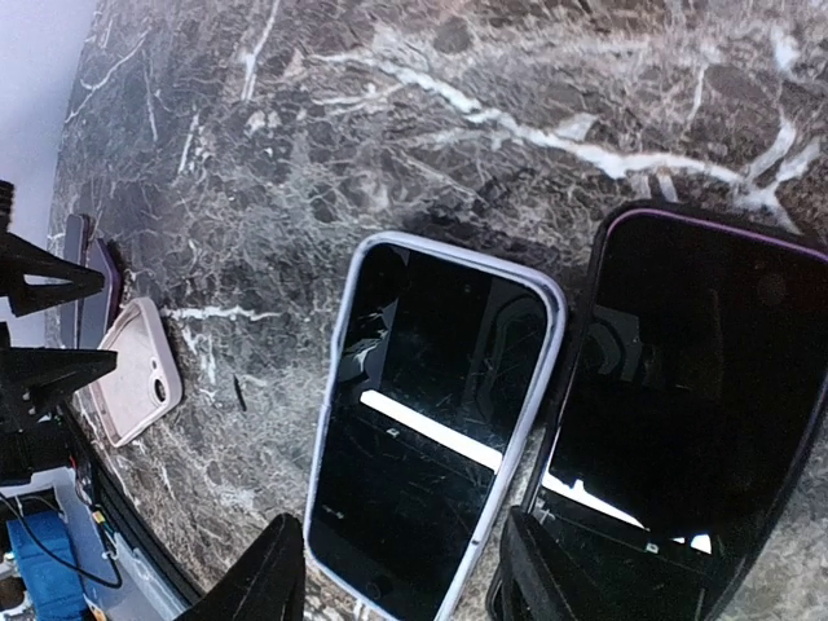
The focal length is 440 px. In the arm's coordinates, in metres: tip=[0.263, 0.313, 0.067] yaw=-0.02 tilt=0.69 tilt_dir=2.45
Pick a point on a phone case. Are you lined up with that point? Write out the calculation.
Phone case: at (501, 268)
Going straight down, the gripper lands at: (481, 473)
Error right in the picture ≈ 0.006 m
Error up in the picture ≈ 0.063 m
Picture right, in the arm's axes = (cos(yaw), sin(yaw)) = (cos(-0.02), sin(-0.02)) = (1.000, -0.020)
Picture up, in the arm's axes = (-sin(yaw), cos(yaw)) = (0.020, 1.000)
Move = error right × picture right + error up × picture up = 0.006 × (1.000, -0.020) + 0.063 × (0.020, 1.000) = (0.007, 0.063) m
New position = tip + move = (0.263, 0.313) + (0.007, 0.063) = (0.270, 0.376) m
Length of the move = √(0.007² + 0.063²) = 0.063 m
Lined up (within 0.02 m)? 0.063 ≥ 0.02, so no
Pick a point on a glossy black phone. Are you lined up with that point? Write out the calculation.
Glossy black phone: at (75, 236)
Going straight down, the gripper lands at: (481, 473)
Error right in the picture ≈ -0.429 m
Error up in the picture ≈ 0.120 m
Picture right, in the arm's axes = (cos(yaw), sin(yaw)) = (cos(-0.02), sin(-0.02)) = (1.000, -0.020)
Picture up, in the arm's axes = (-sin(yaw), cos(yaw)) = (0.020, 1.000)
Move = error right × picture right + error up × picture up = -0.429 × (1.000, -0.020) + 0.120 × (0.020, 1.000) = (-0.427, 0.129) m
New position = tip + move = (0.263, 0.313) + (-0.427, 0.129) = (-0.164, 0.442) m
Length of the move = √((-0.427)² + 0.129²) = 0.446 m
Lined up (within 0.02 m)? 0.446 ≥ 0.02, so no
